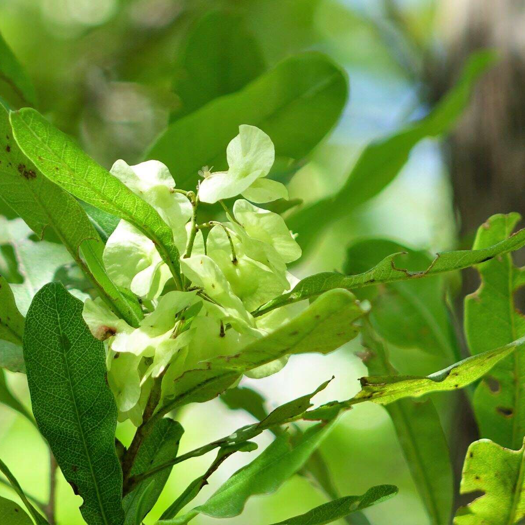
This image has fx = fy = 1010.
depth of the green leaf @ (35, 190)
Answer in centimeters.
23.9
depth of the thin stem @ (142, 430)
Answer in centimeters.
23.1
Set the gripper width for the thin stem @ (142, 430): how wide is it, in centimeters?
0.3
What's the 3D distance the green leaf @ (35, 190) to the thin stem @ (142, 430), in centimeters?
6.2
